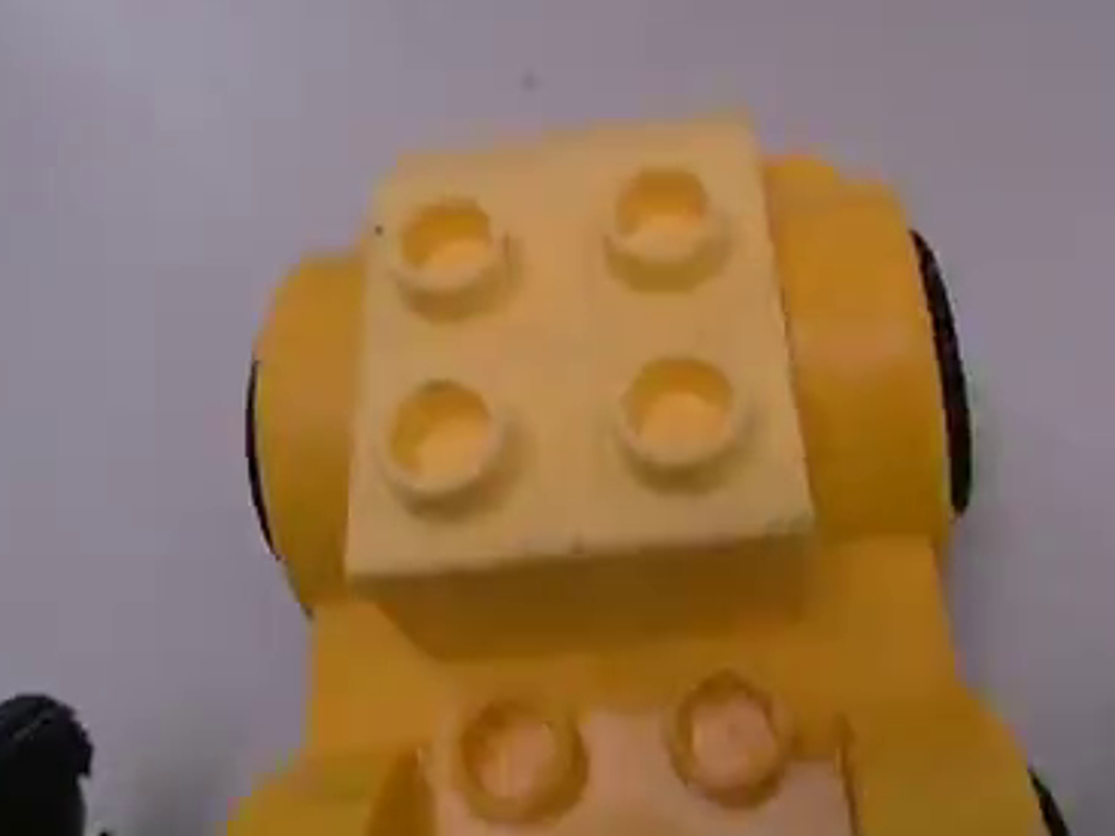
Judging by the image, how wide do you think the block seen at (574, 395) is? Report lengths in cm. Number only. -> 3.1
